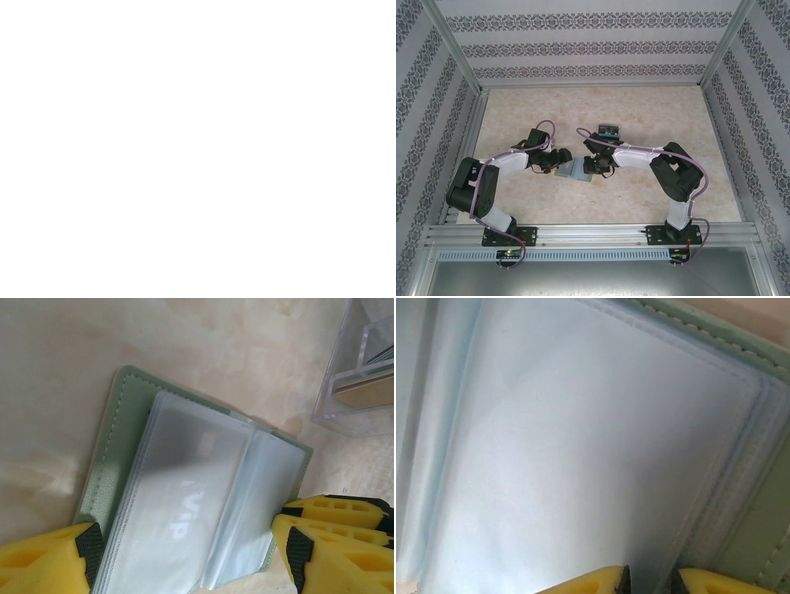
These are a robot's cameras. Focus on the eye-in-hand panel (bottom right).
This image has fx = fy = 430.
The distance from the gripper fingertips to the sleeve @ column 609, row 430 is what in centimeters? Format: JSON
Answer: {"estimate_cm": 3.6}
